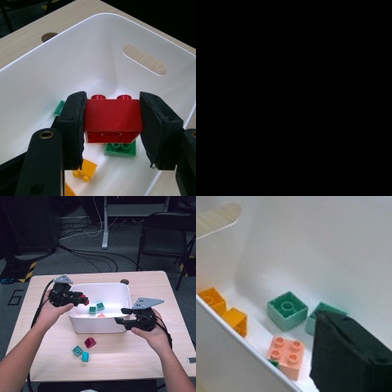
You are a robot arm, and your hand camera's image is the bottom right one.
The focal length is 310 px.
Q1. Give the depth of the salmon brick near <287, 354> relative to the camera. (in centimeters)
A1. Around 29.2cm.

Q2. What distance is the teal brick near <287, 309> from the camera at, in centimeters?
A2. Close to 33.5cm.

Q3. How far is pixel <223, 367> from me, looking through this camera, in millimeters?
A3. About 190mm from the camera.

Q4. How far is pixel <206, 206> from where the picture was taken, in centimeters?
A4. Its depth is about 29.8cm.

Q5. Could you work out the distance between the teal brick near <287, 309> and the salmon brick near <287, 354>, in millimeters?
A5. About 58mm, straight-line.

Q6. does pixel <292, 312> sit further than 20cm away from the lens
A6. Yes

